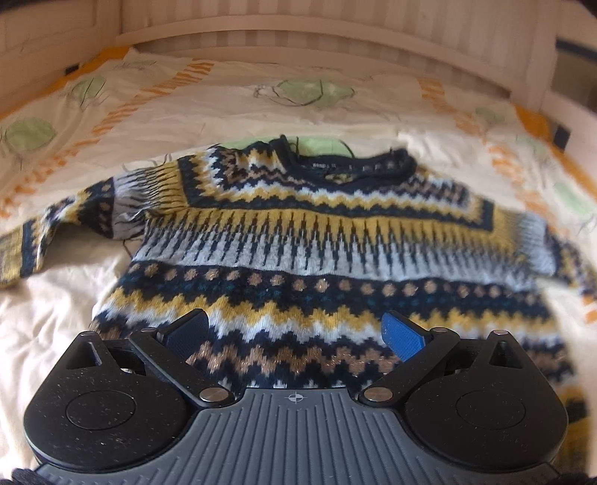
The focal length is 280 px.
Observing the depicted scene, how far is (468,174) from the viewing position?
36.2 centimetres

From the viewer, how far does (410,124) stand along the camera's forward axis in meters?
0.490

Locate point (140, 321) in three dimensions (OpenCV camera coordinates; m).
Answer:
(-0.102, 0.048, 0.161)

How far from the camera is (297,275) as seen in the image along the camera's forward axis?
20.4 centimetres

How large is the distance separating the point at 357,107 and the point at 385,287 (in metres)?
0.505

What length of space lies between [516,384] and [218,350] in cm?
14.9

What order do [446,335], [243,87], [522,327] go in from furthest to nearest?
1. [243,87]
2. [522,327]
3. [446,335]

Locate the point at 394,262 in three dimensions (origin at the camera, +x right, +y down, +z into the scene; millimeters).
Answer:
(81, 10, 216)

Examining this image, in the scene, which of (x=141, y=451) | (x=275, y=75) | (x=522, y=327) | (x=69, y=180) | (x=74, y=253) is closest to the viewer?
(x=141, y=451)

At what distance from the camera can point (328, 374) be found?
144 millimetres

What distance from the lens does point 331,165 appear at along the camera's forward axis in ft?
1.117

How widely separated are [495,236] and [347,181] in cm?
18.2

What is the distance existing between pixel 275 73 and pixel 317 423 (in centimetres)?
94.5

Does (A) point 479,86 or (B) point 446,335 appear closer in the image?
(B) point 446,335

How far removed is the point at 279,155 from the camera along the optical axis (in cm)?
33.7

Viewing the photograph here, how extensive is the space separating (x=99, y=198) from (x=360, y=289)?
25.8 cm

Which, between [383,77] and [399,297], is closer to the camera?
[399,297]

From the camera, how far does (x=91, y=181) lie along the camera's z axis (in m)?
0.290

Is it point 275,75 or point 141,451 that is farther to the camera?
point 275,75

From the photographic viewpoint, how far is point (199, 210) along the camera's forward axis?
258mm

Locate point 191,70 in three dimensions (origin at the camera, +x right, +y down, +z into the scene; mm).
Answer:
(-343, -596, 742)

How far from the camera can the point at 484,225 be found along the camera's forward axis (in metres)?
0.261

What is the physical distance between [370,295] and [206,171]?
0.236 meters
